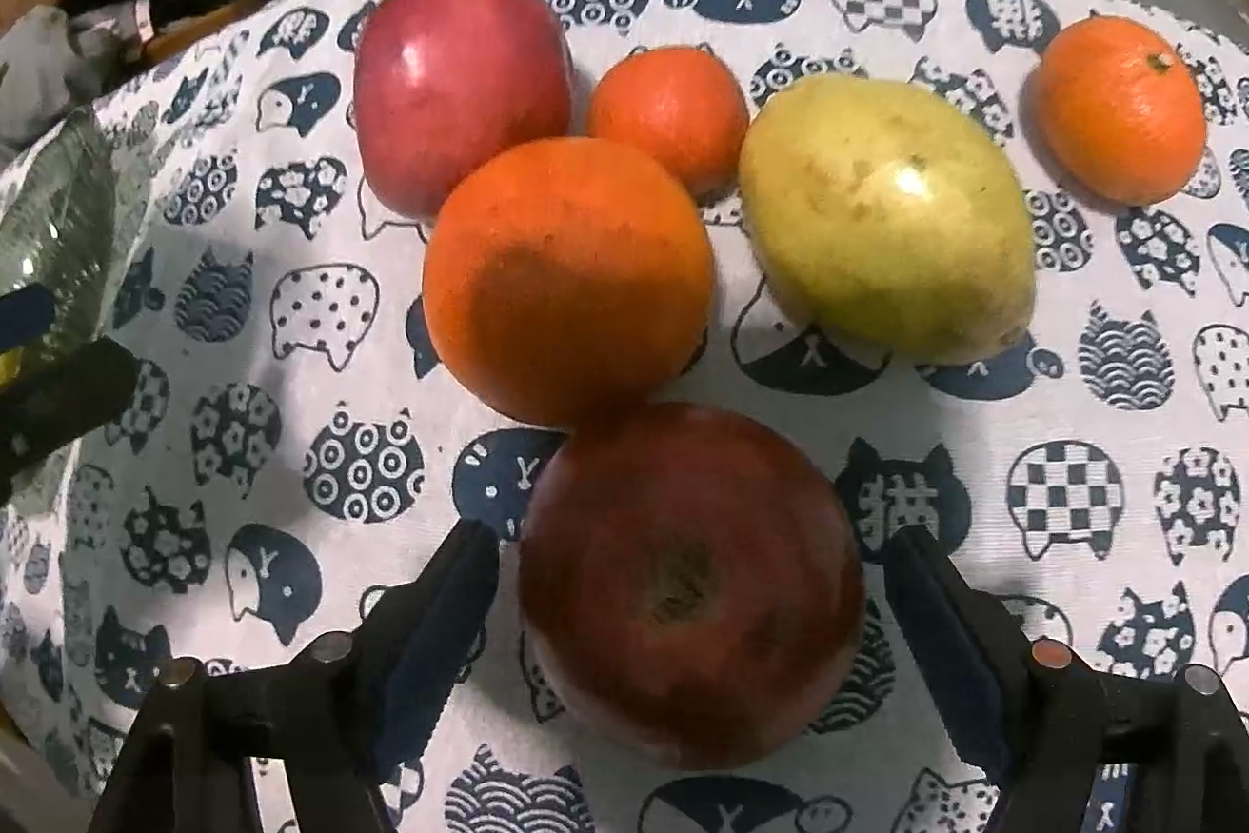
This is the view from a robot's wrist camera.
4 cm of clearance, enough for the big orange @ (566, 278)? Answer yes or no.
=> No
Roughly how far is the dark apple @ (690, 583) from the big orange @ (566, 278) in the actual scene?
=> About 5.9 cm
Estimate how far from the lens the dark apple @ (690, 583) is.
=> About 8.6 cm
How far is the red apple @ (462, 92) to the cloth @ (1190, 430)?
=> About 22.8 cm
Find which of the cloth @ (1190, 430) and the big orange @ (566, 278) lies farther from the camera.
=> The cloth
